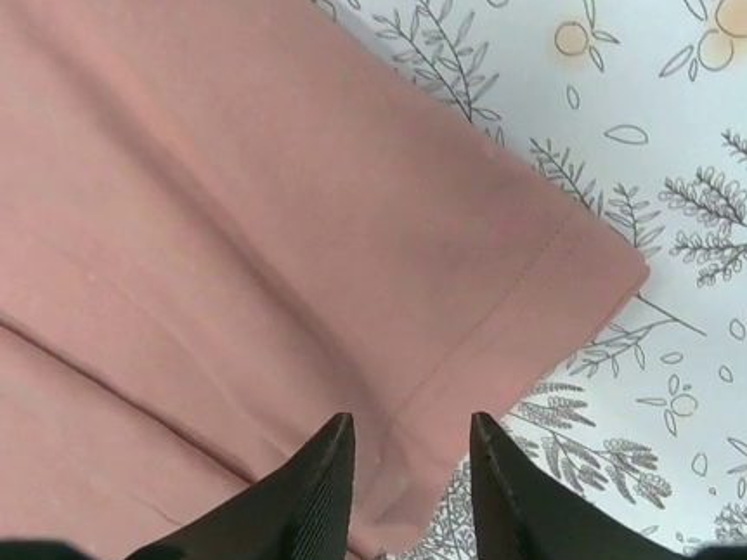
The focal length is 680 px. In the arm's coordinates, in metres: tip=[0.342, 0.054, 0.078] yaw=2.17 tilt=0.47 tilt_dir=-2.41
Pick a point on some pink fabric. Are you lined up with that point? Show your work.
Pink fabric: pixel (170, 231)
Going straight down, the gripper lands at: (426, 318)
Error right in the picture: about -0.077 m
Error up in the picture: about 0.026 m
Picture right, in the arm's axes = (cos(yaw), sin(yaw)) = (cos(2.17), sin(2.17)) = (-0.564, 0.826)
Picture up, in the arm's axes = (-sin(yaw), cos(yaw)) = (-0.826, -0.564)
Move = error right * picture right + error up * picture up = -0.077 * (-0.564, 0.826) + 0.026 * (-0.826, -0.564) = (0.022, -0.078) m
New position = tip + move = (0.342, 0.054) + (0.022, -0.078) = (0.364, -0.024) m
Length of the move = sqrt(0.022^2 + (-0.078)^2) = 0.081 m
Lined up (within 0.02 m)? 0.081 >= 0.02, so no
